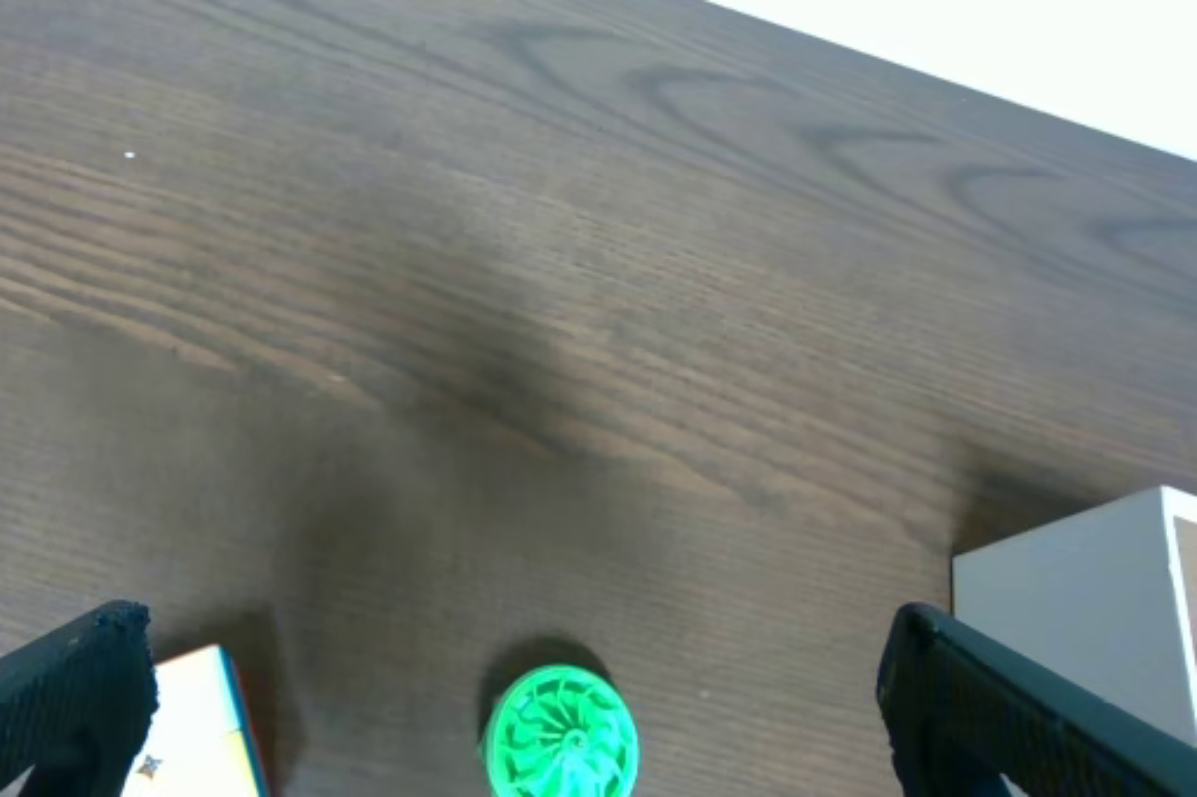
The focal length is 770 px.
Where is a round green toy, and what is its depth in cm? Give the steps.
Position in the image: (560, 734)
Opposite edges: (485, 731), (636, 731)
Apparent span = 636 - 485 = 151 px
True span ≈ 5.1 cm
Depth = focal length · true span / apparent span = 770 · 5.1 / 151 = 26.0 cm
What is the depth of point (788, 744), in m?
0.293
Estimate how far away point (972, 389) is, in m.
0.398
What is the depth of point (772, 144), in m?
0.454
